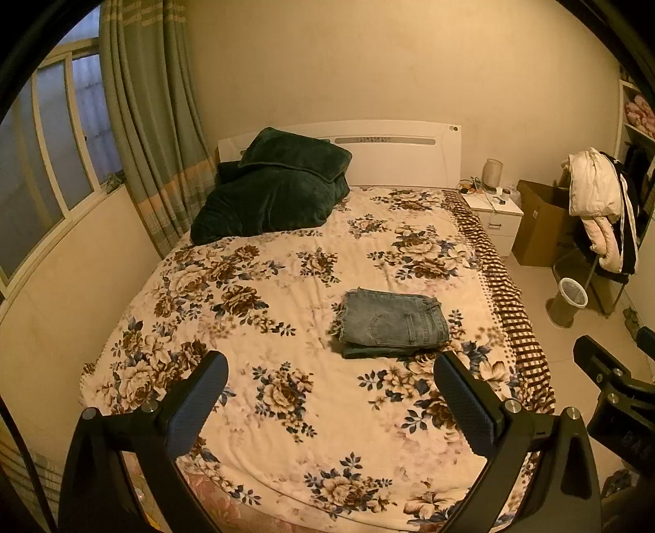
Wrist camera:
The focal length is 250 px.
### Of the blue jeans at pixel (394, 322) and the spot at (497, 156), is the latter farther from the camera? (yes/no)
Yes.

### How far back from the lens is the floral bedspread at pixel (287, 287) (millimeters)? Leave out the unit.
962

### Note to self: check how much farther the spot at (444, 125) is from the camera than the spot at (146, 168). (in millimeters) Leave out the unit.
255

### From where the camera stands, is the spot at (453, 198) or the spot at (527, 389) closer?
spot at (527, 389)

